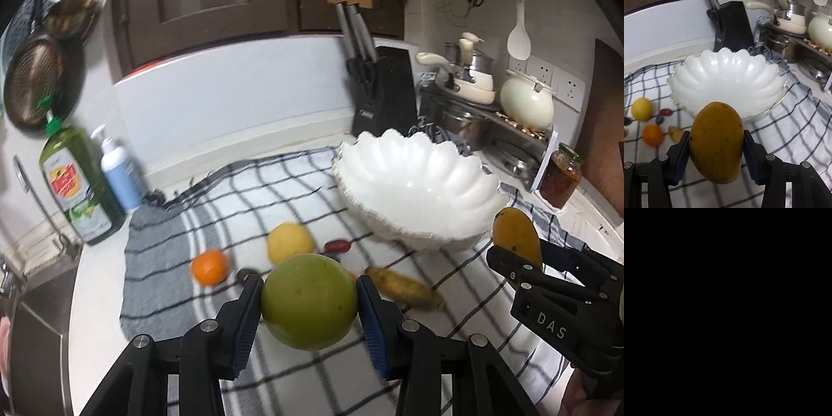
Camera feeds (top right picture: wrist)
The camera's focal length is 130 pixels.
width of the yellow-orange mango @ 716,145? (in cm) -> 4.5 cm.
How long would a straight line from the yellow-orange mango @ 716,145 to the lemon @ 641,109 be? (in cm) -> 23.4 cm.
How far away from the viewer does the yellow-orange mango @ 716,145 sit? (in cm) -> 9.1 cm.
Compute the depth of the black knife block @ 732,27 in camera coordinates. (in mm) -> 407 mm.
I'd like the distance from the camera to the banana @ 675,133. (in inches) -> 9.0 in.
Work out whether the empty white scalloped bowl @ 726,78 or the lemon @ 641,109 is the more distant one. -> The empty white scalloped bowl.
